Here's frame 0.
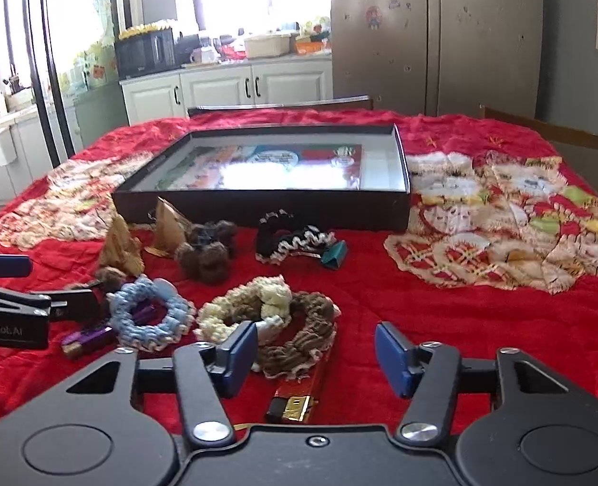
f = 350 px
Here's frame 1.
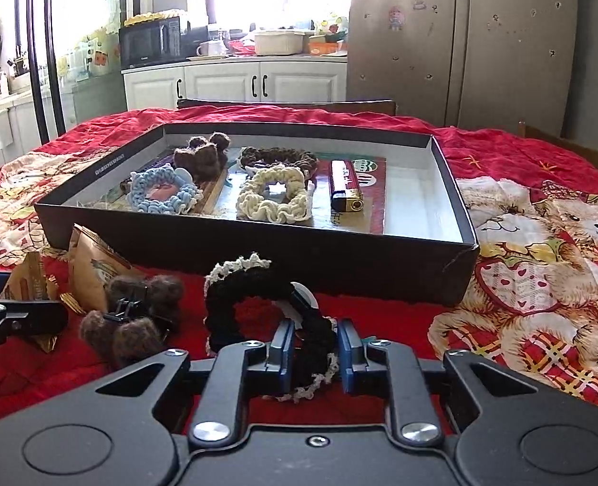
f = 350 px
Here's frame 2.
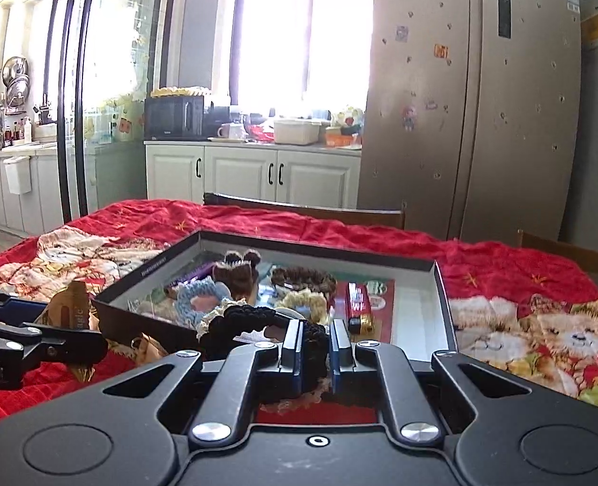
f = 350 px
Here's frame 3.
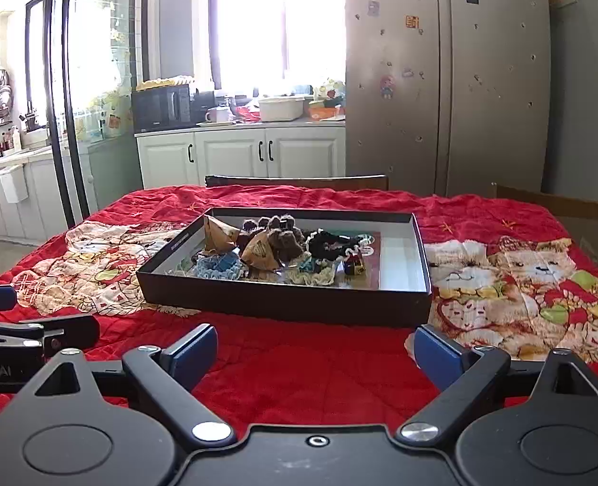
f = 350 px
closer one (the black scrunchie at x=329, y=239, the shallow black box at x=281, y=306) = The shallow black box
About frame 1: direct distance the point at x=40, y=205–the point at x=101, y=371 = 156 millimeters
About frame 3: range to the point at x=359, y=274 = 418 millimeters
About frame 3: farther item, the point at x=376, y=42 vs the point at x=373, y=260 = The point at x=376, y=42
